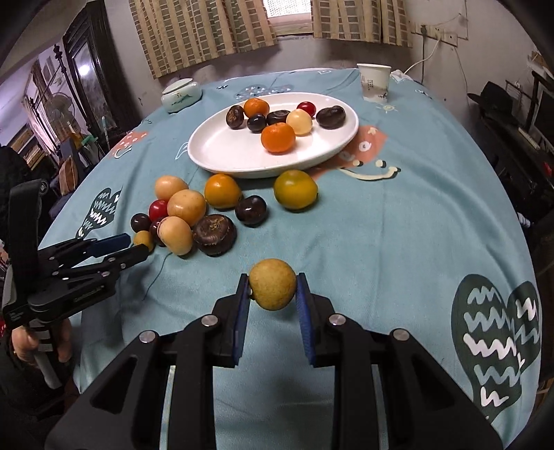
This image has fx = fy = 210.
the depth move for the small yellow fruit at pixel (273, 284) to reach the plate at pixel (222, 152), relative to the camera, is farther
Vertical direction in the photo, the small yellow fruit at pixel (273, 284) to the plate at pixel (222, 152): up.
